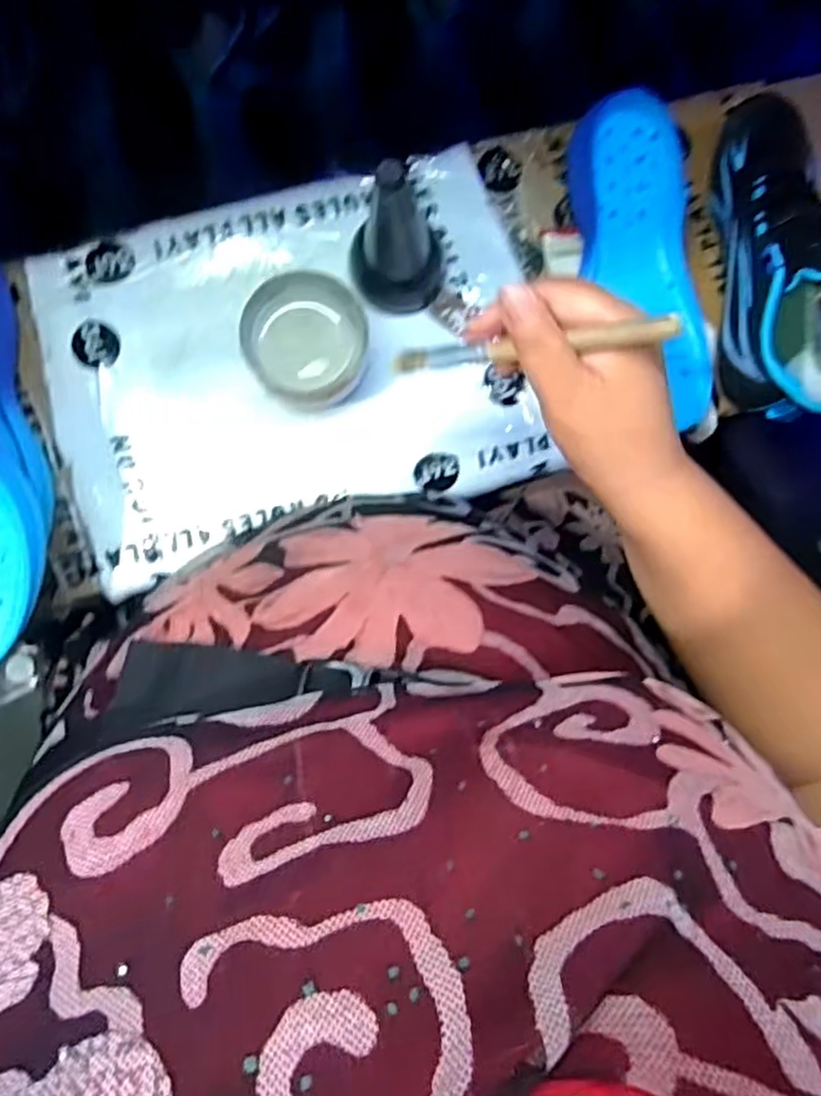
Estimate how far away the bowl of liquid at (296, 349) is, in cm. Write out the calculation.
Opposite edges: (304, 271), (304, 410)
True size parallel to the image plane ≈ 9.5 cm
Size in the image = 410 - 271 = 139 px
Focal length ≈ 690 px
Depth = focal length * true size / size in the image = 690 * 9.5 / 139 = 47.2 cm
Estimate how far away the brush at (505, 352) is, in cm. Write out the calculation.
Opposite edges: (397, 368), (682, 328)
True size parallel to the image plane ≈ 13.9 cm
Size in the image = sqrt((682 - 397)^2 + (368 - 328)^2) = 288 px
Depth = focal length * true size / size in the image = 690 * 13.9 / 288 = 33.3 cm
